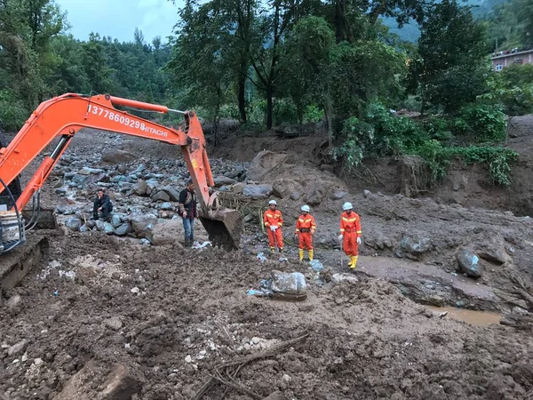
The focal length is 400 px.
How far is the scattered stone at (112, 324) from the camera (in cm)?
421.5
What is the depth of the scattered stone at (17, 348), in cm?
390.7
